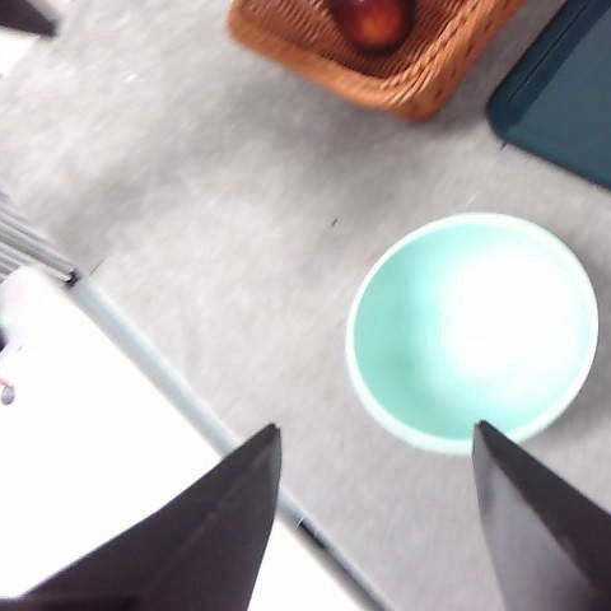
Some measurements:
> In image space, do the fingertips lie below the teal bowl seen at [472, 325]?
Yes.
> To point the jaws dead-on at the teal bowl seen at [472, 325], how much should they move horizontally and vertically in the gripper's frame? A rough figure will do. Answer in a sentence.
You'd move 57 mm to the right and 59 mm down.
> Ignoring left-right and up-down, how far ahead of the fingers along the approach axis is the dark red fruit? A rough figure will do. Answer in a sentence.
I'd say 328 mm.
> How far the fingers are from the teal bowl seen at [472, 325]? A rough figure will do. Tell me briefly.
About 216 mm from the teal bowl.
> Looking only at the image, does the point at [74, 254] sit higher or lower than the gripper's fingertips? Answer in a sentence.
In the image, the point at [74, 254] appears higher than the gripper's fingertips.
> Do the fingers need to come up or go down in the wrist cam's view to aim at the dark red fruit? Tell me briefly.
Up, in the camera frame.
